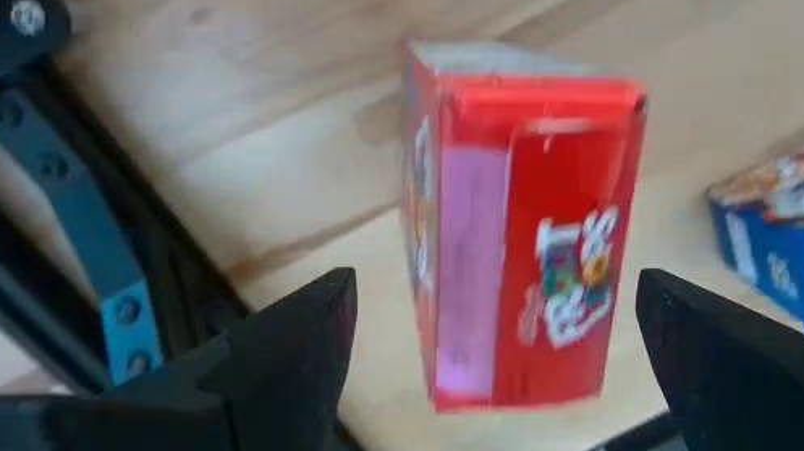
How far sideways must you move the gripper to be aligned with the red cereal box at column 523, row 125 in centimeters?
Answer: Right: 0.2 cm
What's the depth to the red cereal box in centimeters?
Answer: Around 9.4 cm
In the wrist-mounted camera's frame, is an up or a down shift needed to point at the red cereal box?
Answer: Up
